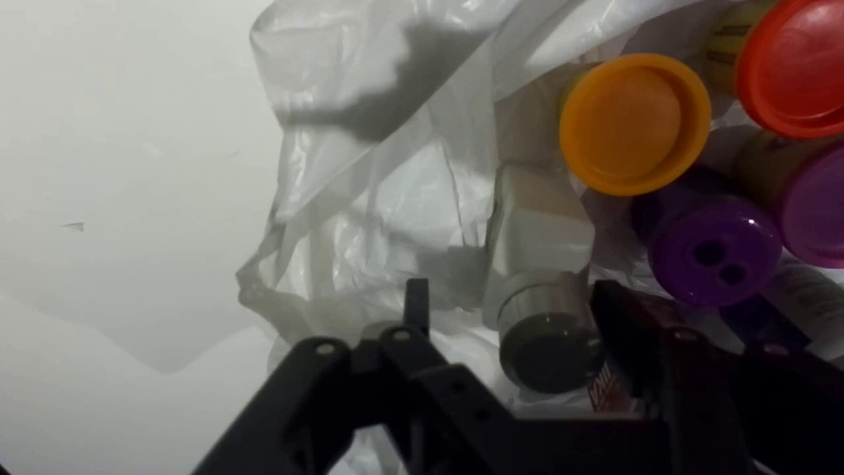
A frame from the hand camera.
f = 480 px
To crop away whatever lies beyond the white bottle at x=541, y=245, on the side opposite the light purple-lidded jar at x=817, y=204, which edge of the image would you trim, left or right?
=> Left
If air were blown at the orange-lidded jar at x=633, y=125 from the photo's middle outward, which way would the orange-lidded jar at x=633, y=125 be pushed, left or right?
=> Right
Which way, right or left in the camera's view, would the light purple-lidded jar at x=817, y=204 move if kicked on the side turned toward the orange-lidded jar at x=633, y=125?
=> Right
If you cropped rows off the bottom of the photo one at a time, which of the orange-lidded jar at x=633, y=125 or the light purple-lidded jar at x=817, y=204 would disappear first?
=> The light purple-lidded jar
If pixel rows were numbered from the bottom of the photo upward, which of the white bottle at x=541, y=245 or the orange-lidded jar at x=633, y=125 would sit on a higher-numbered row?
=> The orange-lidded jar
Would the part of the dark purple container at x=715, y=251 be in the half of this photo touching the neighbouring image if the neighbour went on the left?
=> No
